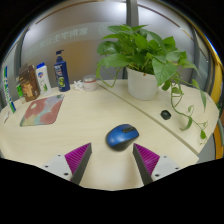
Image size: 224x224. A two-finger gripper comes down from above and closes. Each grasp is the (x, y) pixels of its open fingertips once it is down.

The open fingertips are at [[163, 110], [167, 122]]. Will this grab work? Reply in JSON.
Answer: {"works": true}

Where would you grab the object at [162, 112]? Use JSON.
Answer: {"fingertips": [[162, 109], [169, 123]]}

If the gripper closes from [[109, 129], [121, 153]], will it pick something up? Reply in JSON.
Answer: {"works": true}

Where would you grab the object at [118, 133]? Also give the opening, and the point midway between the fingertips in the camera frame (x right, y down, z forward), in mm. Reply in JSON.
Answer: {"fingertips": [[111, 127], [134, 148]], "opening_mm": 87, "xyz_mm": [27, 69, 227]}

